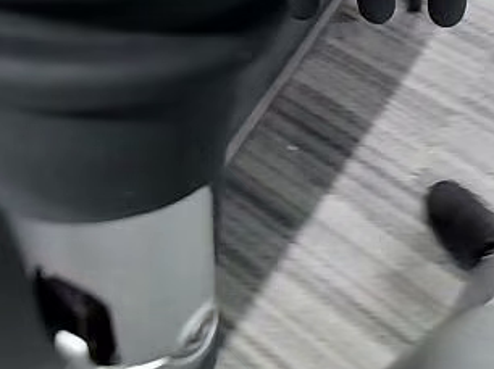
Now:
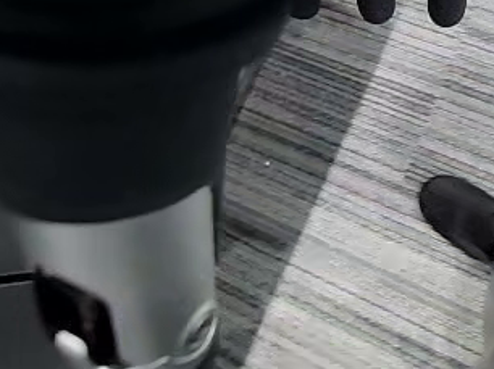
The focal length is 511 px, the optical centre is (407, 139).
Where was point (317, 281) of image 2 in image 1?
[317, 262]
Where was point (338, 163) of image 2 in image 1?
[355, 158]
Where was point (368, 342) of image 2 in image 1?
[356, 326]
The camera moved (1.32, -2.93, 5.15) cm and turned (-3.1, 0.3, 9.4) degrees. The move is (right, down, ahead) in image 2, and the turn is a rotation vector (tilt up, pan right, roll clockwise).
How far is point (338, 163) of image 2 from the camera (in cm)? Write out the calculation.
Match in image 1: (355, 158)
Lens distortion: small
Without the rotation = (355, 158) rotated by (3.1, -0.3, -9.4) degrees = (354, 139)
Parallax in y = 139 - 163 = -24 px
Pixels from centre = 139 - 139 = 0 px
Depth = (focal length * move down - pixels from centre * move ahead) / parallax = (511 * (-2.93) - 0 * 5.15) / (-24) = (-1497.23 - 0) / (-24) = -1497.23 / (-24) = 62.4 cm
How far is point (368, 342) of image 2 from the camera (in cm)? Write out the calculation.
Match in image 1: (356, 326)
Lens distortion: small
Without the rotation = (356, 326) rotated by (3.1, -0.3, -9.4) degrees = (383, 301)
Parallax in y = 301 - 342 = -41 px
Pixels from centre = 301 - 139 = 162 px
Depth = (focal length * move down - pixels from centre * move ahead) / parallax = (511 * (-2.93) - 162 * 5.15) / (-41) = (-1497.23 - 834.3) / (-41) = -2331.53 / (-41) = 56.9 cm
